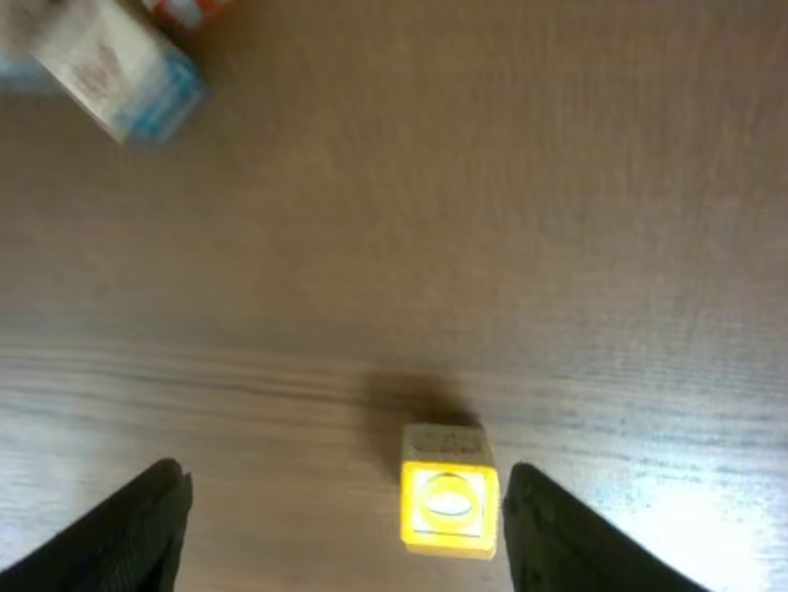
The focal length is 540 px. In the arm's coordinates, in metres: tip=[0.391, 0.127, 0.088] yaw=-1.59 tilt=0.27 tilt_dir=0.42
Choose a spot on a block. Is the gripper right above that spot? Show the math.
Block: at (449, 527)
Spot straight below the gripper: (375, 340)
Error right in the picture ~ 0.025 m
Error up in the picture ~ -0.049 m
Picture right, in the arm's axes = (cos(yaw), sin(yaw)) = (cos(-1.59), sin(-1.59)) = (-0.019, -1.000)
Picture up, in the arm's axes = (-sin(yaw), cos(yaw)) = (1.000, -0.019)
Move = error right * picture right + error up * picture up = 0.025 * (-0.019, -1.000) + (-0.049) * (1.000, -0.019) = (-0.049, -0.024) m
New position = tip + move = (0.391, 0.127) + (-0.049, -0.024) = (0.342, 0.103) m
Distance to move = sqrt((-0.049)**2 + (-0.024)**2) = 0.055 m
Lined up (within 0.02 m)? 0.055 >= 0.02, so no
